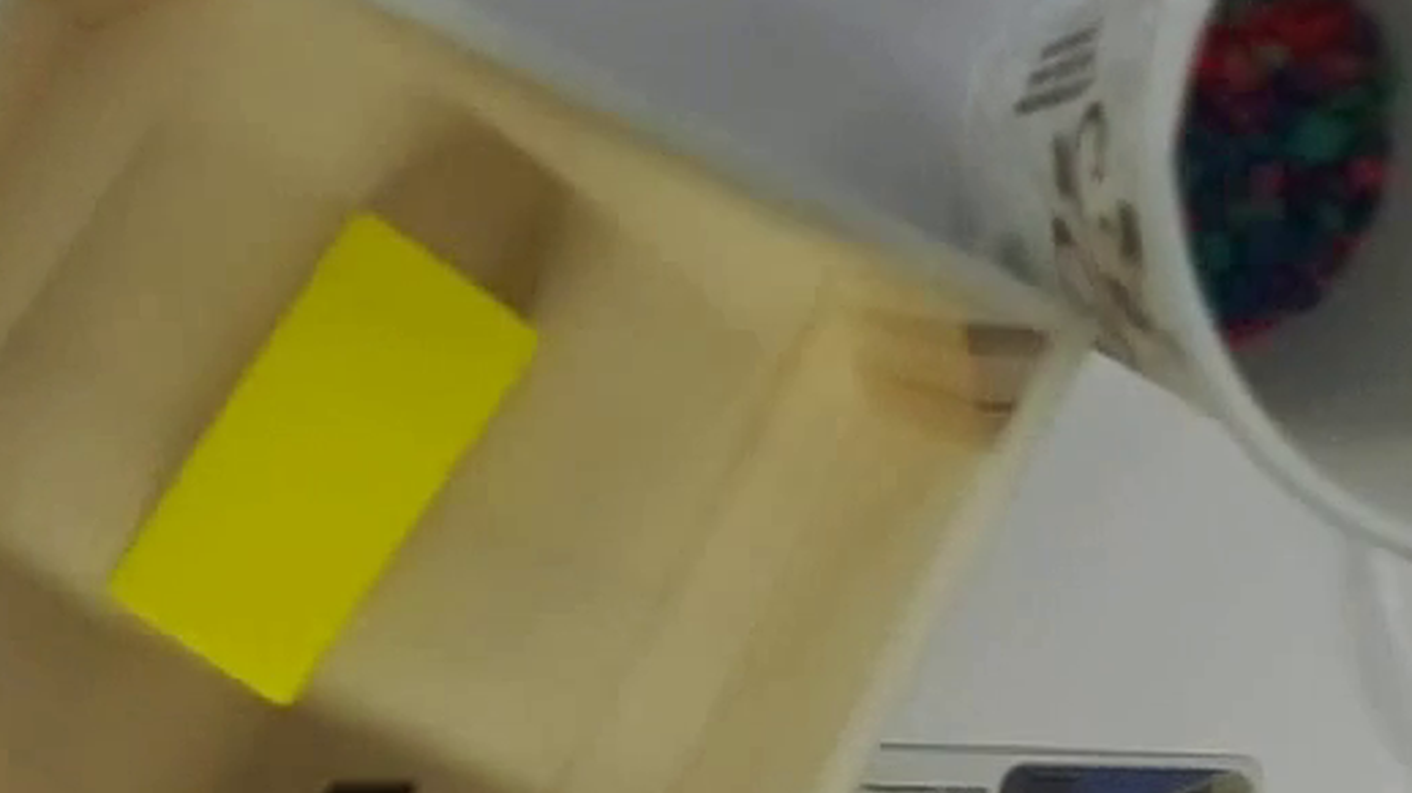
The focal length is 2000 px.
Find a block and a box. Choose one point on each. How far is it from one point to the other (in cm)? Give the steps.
Block: at (328, 461), depth ≈ 25.7 cm
Box: at (835, 679), depth ≈ 25.2 cm
Difference across the image ≈ 7.0 cm
Depth difference = 25.7 − 25.2 = 0.5 cm
Total distance = √(difference across the image² + depth difference²) = √(7.0² + 0.5²) = 7.0 cm
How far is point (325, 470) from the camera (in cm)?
25.8
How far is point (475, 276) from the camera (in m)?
0.280
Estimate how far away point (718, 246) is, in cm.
28.2
